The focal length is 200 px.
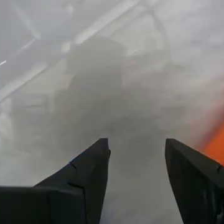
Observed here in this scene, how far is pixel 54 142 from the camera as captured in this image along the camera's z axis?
11.8 cm

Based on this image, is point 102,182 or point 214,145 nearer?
point 102,182

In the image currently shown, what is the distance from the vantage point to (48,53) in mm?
108

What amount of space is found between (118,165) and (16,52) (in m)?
0.087

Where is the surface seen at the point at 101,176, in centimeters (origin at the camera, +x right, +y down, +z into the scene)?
(-0.5, 2.7, 8.3)

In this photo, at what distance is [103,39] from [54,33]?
0.085ft

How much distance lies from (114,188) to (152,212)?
0.033m

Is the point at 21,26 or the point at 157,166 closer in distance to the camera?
the point at 21,26

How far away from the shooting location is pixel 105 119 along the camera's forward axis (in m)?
0.119

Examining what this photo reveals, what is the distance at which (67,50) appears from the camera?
108 mm

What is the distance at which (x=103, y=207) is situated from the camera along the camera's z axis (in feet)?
0.431

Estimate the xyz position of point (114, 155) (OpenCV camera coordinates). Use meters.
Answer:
(0.001, 0.027, 0.124)

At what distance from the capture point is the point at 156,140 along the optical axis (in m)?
0.125

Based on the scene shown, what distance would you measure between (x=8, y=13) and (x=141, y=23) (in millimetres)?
69

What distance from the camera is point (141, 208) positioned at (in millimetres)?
134

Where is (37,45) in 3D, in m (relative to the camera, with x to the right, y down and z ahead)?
(-0.040, -0.035, 0.106)

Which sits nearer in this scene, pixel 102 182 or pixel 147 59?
pixel 102 182

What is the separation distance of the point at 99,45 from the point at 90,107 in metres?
0.035

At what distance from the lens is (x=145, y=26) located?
110mm

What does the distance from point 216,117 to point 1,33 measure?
0.433 feet

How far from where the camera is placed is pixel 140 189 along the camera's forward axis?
0.430 ft
